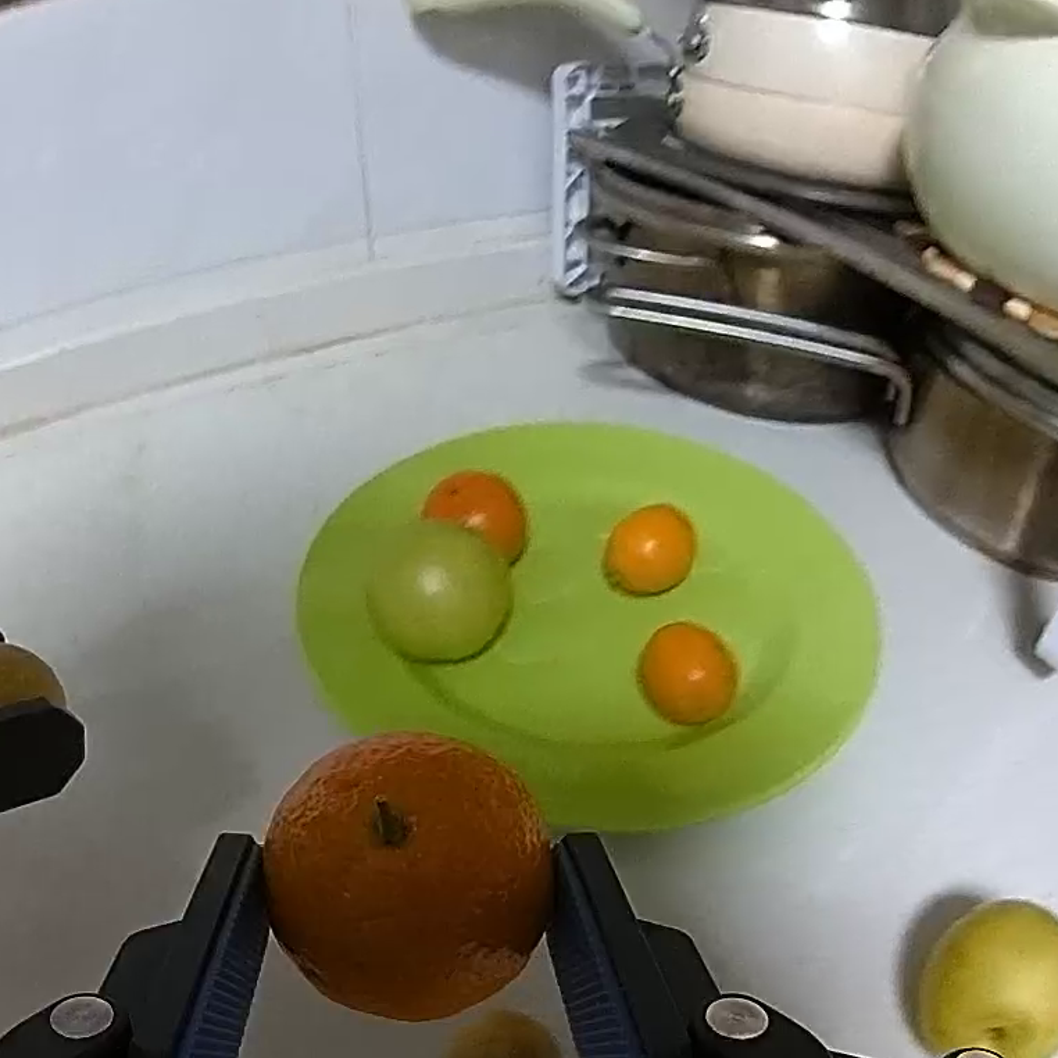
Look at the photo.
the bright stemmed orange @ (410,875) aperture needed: 4 cm.
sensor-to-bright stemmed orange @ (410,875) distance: 10 cm.
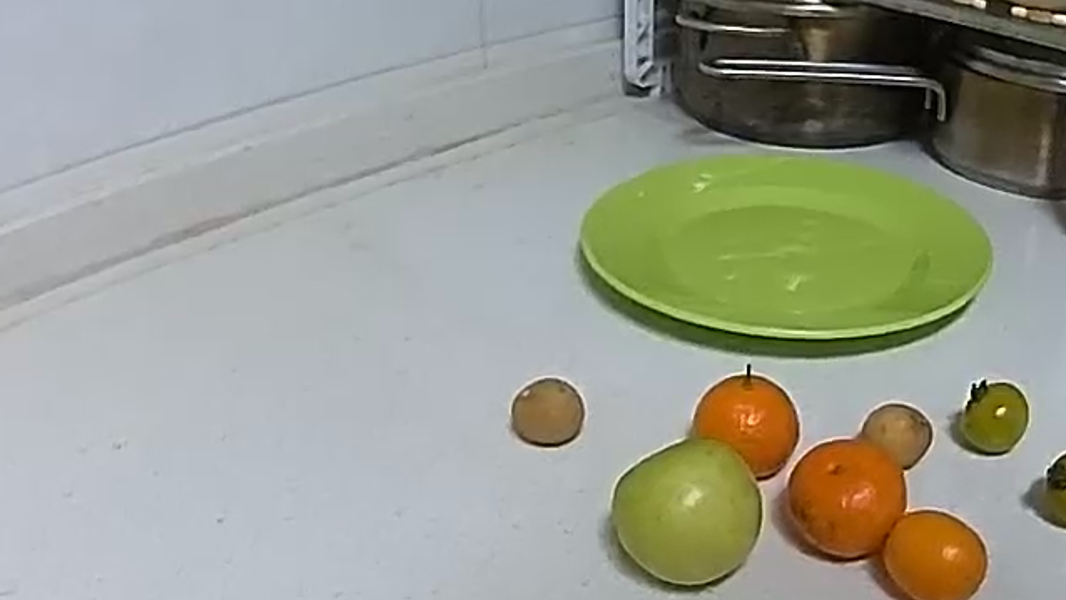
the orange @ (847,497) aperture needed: 4 cm.
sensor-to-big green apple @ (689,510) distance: 33 cm.
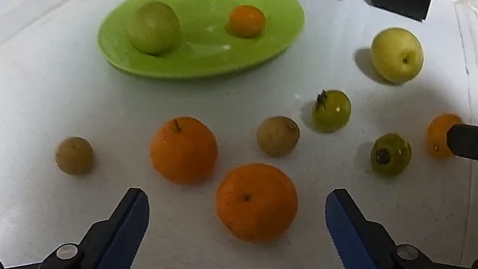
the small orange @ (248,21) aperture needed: 4 cm.
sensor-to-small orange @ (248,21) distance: 27 cm.
